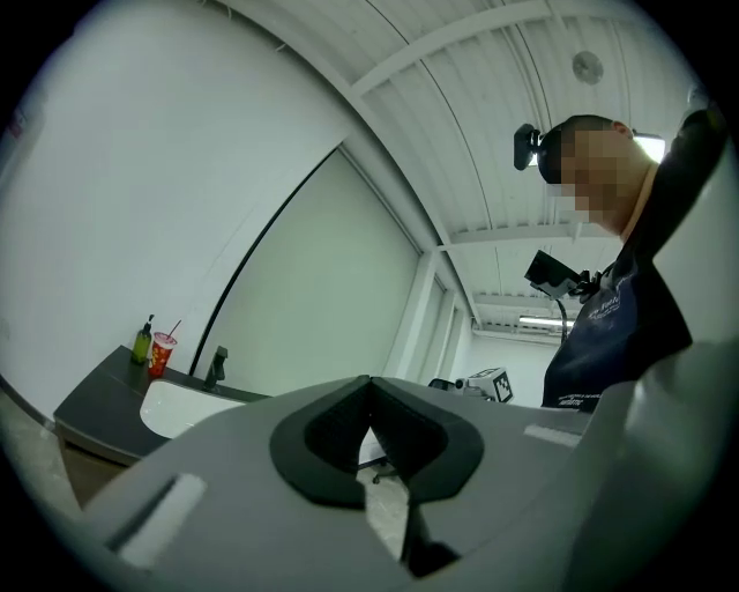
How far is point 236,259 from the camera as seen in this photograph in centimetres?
65.6

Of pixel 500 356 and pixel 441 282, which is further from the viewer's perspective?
pixel 500 356

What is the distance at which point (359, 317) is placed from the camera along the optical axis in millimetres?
1383

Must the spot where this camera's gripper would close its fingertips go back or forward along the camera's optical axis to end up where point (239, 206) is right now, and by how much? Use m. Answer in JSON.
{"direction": "forward", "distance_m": 0.531}

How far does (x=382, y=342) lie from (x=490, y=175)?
1.809 meters

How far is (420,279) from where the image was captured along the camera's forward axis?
1.918 m

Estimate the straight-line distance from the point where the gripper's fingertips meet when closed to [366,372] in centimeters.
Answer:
149.7

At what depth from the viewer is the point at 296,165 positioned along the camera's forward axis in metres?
0.806

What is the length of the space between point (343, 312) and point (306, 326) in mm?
301

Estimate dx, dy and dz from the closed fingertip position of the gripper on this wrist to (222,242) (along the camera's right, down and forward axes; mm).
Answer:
(-623, -273, 497)

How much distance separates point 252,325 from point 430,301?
211.1cm

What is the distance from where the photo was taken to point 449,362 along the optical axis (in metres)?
2.786

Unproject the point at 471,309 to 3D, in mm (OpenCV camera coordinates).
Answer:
(2189, 325, 3312)

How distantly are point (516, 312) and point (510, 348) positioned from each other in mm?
867

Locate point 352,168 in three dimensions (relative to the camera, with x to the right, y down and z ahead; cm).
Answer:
(-11.4, -105.2, 128.1)

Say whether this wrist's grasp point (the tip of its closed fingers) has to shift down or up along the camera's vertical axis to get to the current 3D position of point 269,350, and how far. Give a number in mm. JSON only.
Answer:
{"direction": "down", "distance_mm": 273}

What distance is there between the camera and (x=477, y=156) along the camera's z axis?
107.2cm

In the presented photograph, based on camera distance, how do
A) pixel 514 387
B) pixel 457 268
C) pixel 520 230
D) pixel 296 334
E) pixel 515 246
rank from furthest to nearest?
pixel 514 387 > pixel 457 268 > pixel 515 246 > pixel 520 230 > pixel 296 334

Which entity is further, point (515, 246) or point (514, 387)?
point (514, 387)

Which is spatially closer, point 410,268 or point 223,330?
point 223,330

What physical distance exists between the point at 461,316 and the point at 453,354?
2.425 feet

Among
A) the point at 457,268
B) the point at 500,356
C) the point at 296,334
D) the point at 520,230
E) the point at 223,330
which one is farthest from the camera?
the point at 500,356

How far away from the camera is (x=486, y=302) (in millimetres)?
2755

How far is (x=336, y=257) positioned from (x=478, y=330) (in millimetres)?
3816

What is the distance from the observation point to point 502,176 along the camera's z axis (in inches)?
43.54

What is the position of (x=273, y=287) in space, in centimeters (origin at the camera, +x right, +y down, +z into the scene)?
(-52.2, -3.6, 91.2)

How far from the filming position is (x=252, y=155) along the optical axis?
63.5cm
